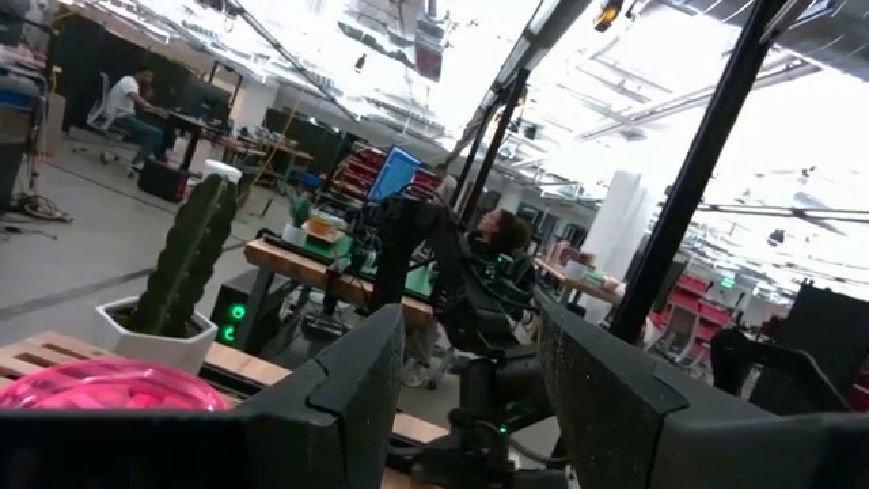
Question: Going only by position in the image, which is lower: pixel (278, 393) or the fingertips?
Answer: Pixel (278, 393).

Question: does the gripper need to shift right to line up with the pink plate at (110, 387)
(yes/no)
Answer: No.

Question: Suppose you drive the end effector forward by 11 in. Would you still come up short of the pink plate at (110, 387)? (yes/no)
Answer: No.

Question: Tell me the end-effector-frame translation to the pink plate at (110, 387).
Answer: Left by 11.6 in, down by 7.4 in and forward by 8.5 in.

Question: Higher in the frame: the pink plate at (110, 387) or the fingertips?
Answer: The fingertips.

